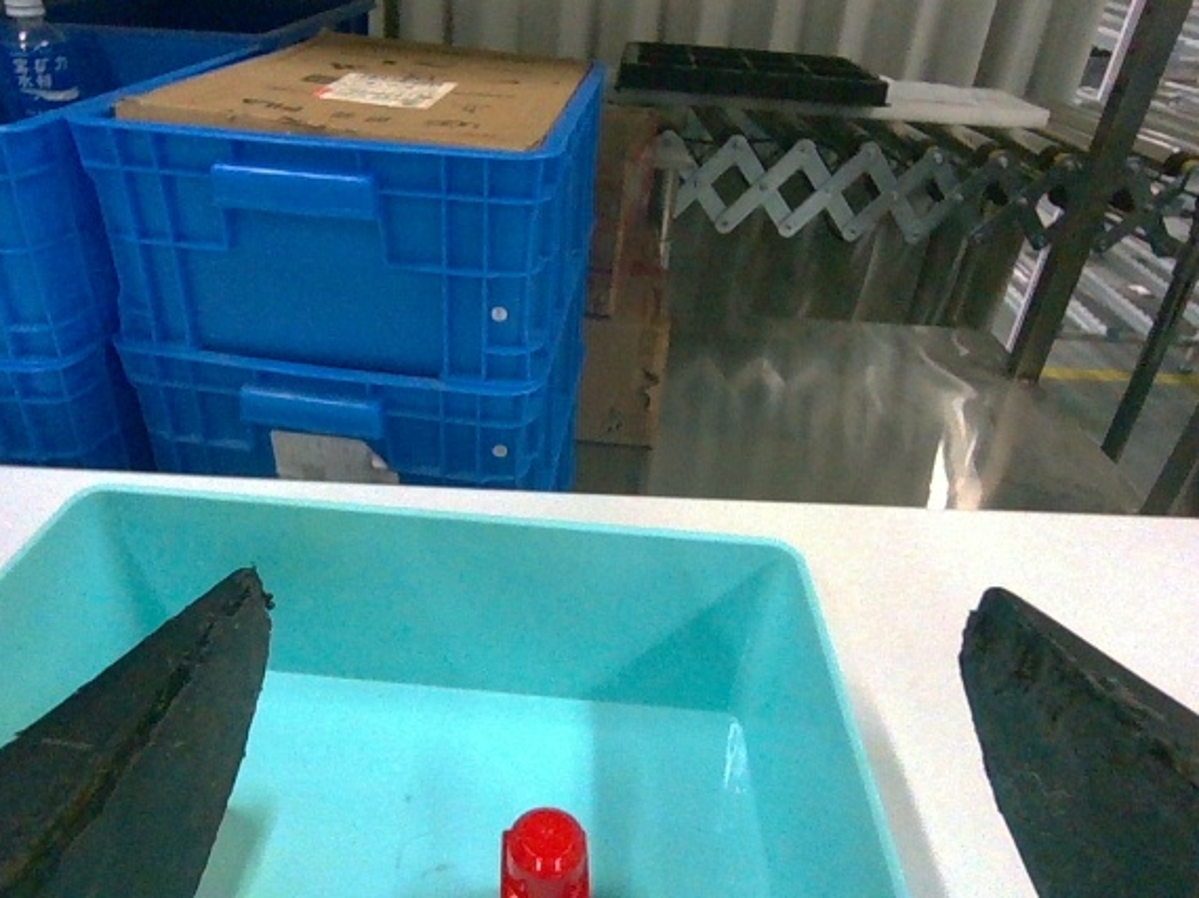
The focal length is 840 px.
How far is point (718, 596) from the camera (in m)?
0.359
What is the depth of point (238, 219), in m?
0.536
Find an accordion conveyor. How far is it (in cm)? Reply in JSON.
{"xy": [863, 173], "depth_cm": 137.7}
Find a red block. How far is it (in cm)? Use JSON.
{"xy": [545, 863], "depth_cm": 25.4}
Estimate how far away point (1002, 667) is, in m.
0.093
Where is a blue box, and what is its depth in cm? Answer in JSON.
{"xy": [486, 594], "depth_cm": 36.9}
